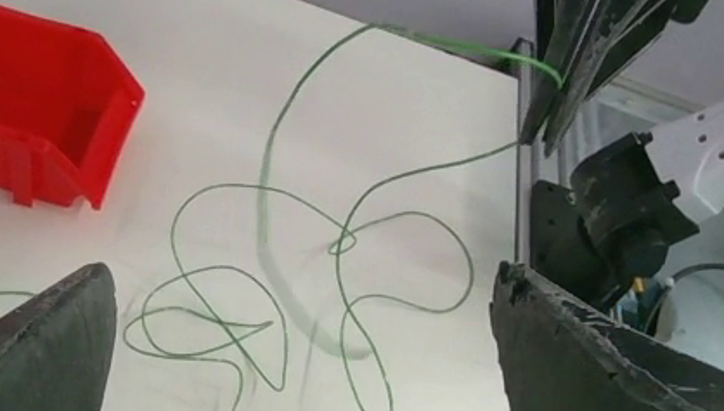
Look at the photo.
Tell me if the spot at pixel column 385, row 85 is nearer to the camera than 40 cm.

no

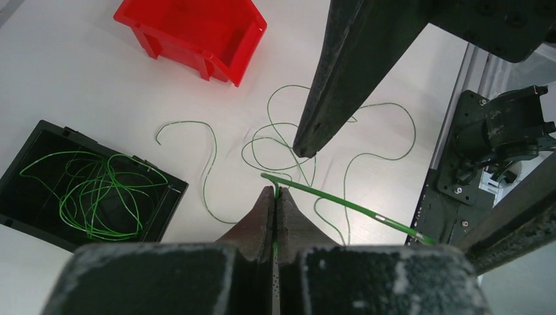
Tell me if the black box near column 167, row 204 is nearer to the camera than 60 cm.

yes

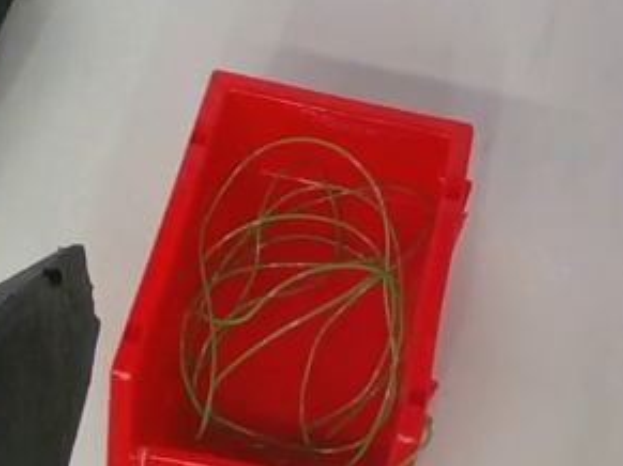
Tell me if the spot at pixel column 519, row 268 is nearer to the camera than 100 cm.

yes

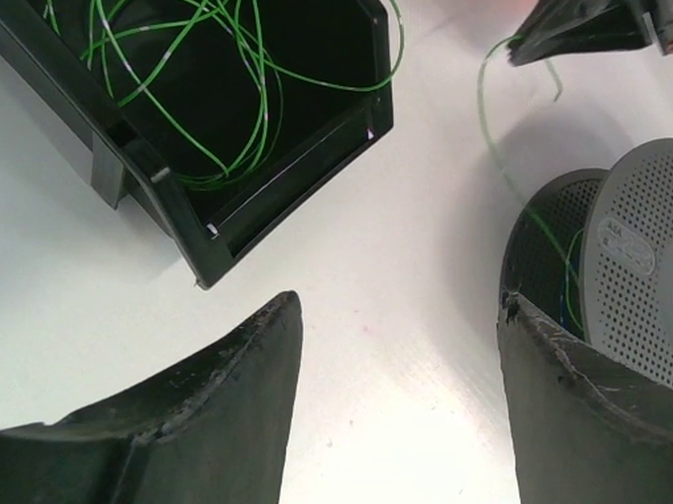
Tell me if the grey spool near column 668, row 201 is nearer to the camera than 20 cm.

no

